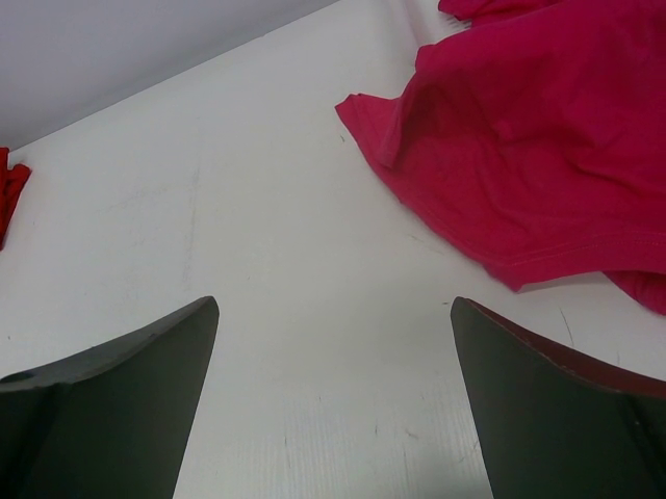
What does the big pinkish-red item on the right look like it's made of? It looks like it is made of soft fabric.
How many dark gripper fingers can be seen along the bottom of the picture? There are two dark gripper fingers.
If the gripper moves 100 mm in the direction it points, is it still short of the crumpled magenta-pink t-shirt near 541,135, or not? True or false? true
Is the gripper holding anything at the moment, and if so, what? Nothing, it's empty
